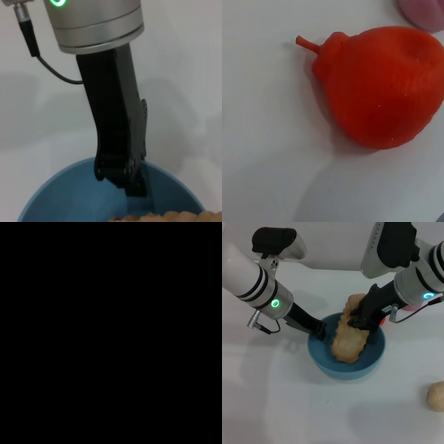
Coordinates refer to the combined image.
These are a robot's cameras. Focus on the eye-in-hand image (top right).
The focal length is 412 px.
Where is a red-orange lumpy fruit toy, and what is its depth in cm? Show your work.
Position in the image: (383, 87)
Endpoints: (370, 29), (383, 149)
Size in the image = √((383 − 370)² + (149 − 29)²) = 121 px
Real size ≈ 7.9 cm
Distance from the camera = focal length × real size ÷ size in the image = 412 × 7.9 ÷ 121 = 26.9 cm
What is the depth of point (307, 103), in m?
0.292
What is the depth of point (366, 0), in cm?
34.8
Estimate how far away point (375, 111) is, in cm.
25.3
